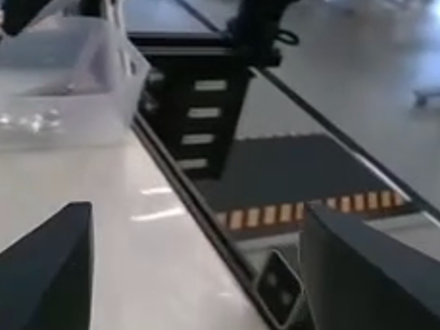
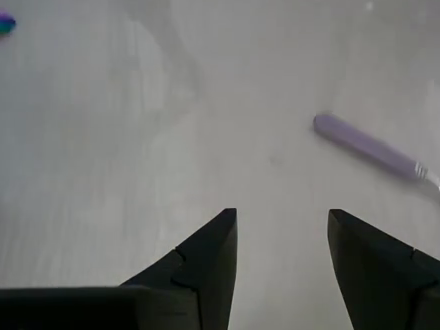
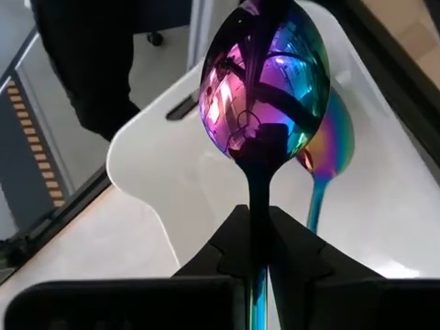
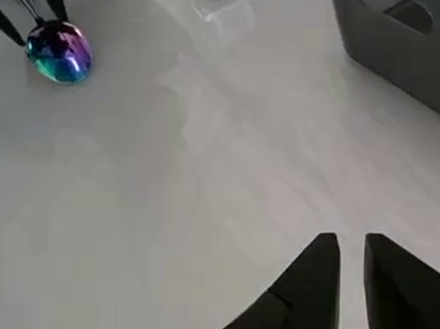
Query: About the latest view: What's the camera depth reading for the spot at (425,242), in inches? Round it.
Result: Somewhere near 8 inches.
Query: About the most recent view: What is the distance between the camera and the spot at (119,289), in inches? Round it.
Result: The camera is 9 inches from the spot at (119,289).
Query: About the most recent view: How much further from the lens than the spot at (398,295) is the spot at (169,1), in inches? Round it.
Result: Looks like 13 inches.
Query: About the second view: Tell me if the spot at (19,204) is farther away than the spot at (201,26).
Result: No
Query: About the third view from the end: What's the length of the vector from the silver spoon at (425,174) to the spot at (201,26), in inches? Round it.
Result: Close to 10 inches.
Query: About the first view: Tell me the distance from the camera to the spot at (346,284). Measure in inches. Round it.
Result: The spot at (346,284) sits about 4 inches away.
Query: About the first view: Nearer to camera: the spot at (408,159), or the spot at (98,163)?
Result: Should be the spot at (98,163).
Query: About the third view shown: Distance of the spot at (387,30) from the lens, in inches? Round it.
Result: That's 7 inches.
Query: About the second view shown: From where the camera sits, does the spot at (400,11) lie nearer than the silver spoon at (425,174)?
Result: No
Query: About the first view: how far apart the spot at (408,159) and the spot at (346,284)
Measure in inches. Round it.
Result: My estimate is 99 inches.
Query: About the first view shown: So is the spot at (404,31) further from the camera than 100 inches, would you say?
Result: Yes
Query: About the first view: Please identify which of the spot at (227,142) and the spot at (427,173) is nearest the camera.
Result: The nearer one is the spot at (227,142).
